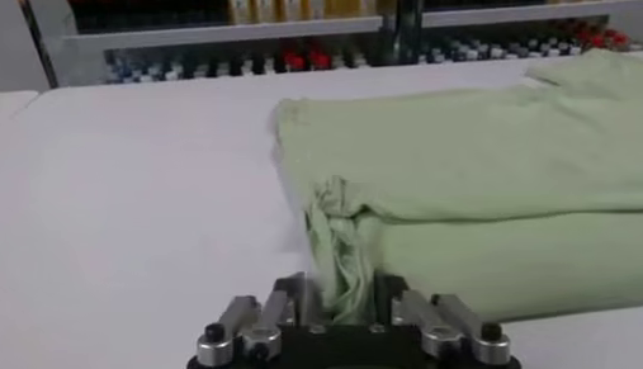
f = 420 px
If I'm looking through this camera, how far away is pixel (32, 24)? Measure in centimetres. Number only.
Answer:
101.7
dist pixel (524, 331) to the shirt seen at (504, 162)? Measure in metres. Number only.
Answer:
0.172
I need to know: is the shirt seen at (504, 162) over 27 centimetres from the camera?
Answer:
yes
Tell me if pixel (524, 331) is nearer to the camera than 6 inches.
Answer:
no
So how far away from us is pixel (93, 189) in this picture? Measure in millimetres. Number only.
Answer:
350
